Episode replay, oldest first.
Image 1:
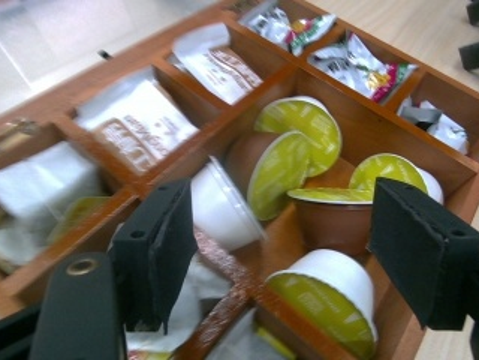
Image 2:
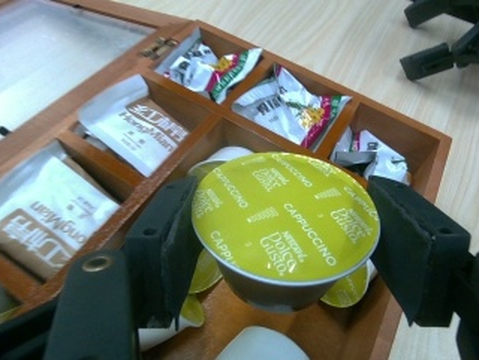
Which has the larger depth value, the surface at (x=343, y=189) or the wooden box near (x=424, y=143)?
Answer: Farther: the wooden box near (x=424, y=143)
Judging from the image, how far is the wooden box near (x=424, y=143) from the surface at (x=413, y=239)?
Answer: Around 15.2 cm, point to point.
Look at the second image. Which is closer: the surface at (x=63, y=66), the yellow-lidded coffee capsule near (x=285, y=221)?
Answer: The yellow-lidded coffee capsule near (x=285, y=221) is nearer.
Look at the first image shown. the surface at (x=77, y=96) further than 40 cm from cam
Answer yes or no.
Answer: No
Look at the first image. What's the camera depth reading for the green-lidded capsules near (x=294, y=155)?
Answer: The green-lidded capsules near (x=294, y=155) sits about 18.1 cm away.
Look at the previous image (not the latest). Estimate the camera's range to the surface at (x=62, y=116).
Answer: Estimated at 16.4 cm.
